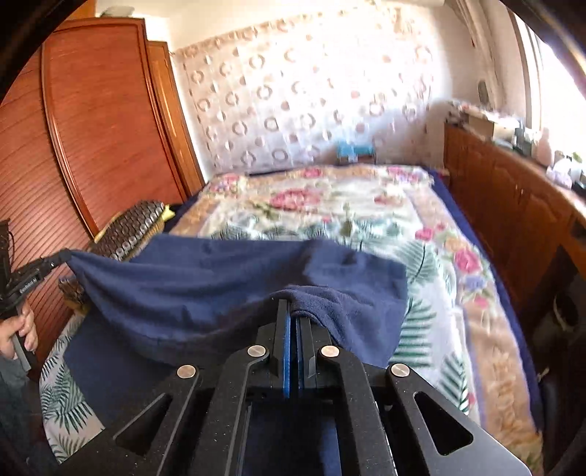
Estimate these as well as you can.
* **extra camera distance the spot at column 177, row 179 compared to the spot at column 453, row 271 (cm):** 69.7
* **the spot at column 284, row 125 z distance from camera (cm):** 177.5
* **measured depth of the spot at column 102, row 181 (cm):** 71.6
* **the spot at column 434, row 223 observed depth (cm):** 72.7
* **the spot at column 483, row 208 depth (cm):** 106.2
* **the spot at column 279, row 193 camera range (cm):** 114.0
